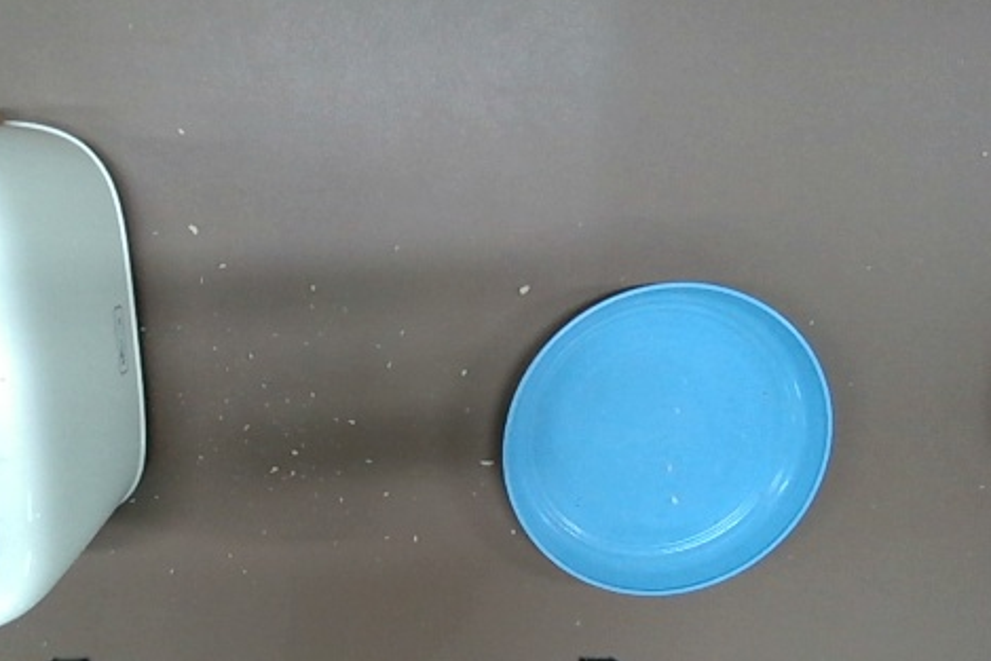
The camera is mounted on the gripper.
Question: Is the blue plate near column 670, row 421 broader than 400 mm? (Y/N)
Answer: N

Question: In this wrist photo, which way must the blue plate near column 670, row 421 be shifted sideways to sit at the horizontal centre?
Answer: Left

